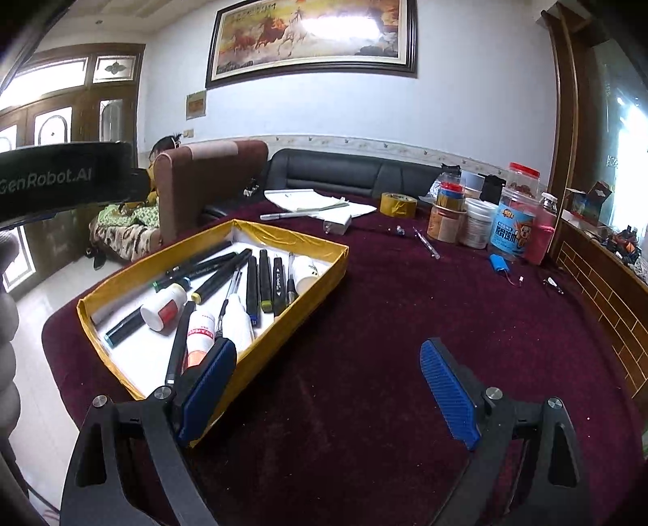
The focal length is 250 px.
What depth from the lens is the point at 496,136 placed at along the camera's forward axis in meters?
1.255

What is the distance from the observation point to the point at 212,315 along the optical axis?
0.242 m

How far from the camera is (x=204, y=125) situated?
194.1cm

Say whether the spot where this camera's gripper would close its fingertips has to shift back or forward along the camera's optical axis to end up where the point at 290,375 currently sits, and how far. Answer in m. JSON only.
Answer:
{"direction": "forward", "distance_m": 0.079}

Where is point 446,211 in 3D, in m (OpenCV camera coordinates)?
(0.262, -0.136, 0.485)

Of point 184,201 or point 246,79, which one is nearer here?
point 184,201

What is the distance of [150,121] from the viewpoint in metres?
2.106

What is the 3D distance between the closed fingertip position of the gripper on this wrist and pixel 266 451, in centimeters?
10.2

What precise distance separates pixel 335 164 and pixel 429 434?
5.455ft

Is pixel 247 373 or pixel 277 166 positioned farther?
pixel 277 166

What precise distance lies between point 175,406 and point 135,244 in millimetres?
1873

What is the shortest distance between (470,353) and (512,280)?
267 millimetres

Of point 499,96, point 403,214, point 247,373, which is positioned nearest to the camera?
point 247,373

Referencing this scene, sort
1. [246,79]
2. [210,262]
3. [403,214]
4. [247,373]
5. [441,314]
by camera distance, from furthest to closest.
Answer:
[246,79]
[403,214]
[210,262]
[441,314]
[247,373]

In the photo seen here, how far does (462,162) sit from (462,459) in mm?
1836

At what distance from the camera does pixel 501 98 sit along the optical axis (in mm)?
1088

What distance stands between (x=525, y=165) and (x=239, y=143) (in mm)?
2103

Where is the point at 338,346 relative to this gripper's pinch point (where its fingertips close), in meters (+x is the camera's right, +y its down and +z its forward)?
(0.012, 0.037, 0.116)

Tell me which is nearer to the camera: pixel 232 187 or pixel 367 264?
pixel 367 264

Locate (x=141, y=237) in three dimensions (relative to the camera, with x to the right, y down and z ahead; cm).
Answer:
(-127.0, -24.8, 136.1)

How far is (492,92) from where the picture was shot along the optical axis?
1098mm

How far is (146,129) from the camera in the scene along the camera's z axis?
217.0 cm

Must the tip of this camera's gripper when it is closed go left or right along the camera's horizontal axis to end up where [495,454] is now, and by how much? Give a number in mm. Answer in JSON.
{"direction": "right", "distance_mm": 47}

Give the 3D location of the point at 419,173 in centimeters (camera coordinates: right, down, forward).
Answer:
(60.6, -64.8, 144.4)

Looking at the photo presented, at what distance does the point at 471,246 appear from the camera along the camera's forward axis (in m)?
0.516

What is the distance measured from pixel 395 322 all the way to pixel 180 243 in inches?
12.75

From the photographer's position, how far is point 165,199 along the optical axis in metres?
1.158
